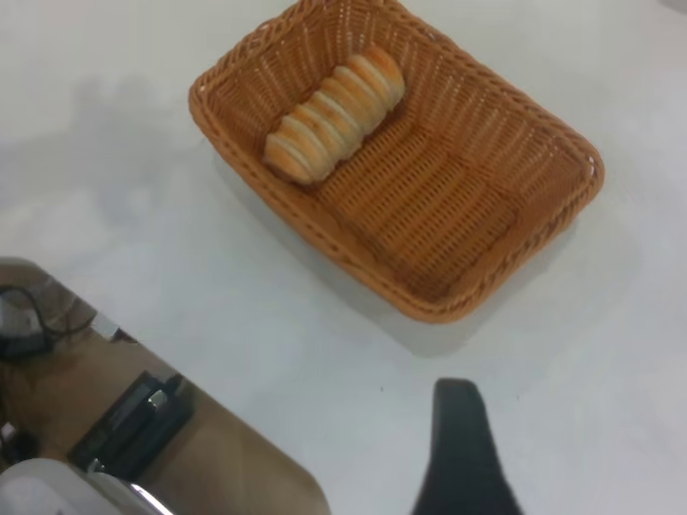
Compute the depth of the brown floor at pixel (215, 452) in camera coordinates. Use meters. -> 1.376
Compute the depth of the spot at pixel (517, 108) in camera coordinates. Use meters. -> 0.517
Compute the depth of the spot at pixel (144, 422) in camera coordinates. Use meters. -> 1.340
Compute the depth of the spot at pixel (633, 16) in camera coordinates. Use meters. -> 0.650
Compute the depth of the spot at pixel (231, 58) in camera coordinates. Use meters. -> 0.540
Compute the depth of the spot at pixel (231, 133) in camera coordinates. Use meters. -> 0.545
